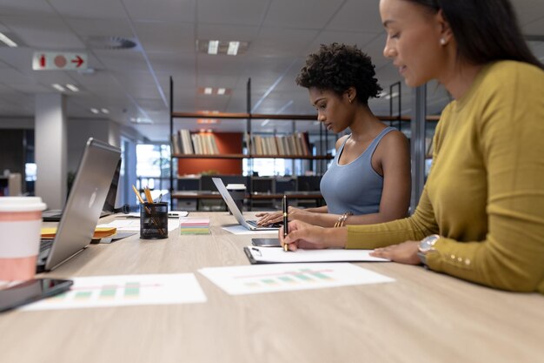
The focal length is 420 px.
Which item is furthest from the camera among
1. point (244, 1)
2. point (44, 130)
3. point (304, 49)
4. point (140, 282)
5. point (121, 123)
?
point (121, 123)

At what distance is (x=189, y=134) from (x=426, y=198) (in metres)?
4.33

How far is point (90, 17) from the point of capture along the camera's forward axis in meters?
4.21

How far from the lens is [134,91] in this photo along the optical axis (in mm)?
7656

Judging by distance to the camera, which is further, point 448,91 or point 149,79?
point 149,79

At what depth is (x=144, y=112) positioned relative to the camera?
33.0 ft

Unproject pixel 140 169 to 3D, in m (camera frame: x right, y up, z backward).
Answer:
(-5.06, 0.47, -16.31)

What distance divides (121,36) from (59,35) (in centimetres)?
69

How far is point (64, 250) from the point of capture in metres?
0.93

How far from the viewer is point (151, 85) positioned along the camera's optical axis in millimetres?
7145

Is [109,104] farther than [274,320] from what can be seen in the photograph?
Yes

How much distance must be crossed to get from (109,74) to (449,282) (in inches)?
257

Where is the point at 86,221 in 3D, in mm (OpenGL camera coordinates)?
(-453, -98, -1036)

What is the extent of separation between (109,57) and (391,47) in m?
5.29

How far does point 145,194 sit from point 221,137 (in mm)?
12577

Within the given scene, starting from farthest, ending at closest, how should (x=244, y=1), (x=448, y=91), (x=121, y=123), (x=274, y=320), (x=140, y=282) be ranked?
1. (x=121, y=123)
2. (x=244, y=1)
3. (x=448, y=91)
4. (x=140, y=282)
5. (x=274, y=320)

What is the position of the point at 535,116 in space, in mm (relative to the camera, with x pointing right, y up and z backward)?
(444, 110, -715)

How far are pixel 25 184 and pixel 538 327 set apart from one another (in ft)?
43.9

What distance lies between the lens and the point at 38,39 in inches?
192

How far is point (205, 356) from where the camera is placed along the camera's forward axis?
461mm

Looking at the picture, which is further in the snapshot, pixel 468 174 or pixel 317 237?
pixel 317 237

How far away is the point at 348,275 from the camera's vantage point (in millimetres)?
824

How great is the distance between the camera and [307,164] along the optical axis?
554 inches
